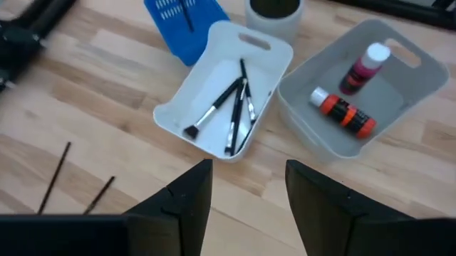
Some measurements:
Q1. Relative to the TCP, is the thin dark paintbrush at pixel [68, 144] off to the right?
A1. No

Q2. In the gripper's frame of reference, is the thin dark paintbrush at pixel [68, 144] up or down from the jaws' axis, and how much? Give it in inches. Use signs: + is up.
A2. -4.5

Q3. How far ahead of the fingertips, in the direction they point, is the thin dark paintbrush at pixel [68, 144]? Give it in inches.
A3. 10.9

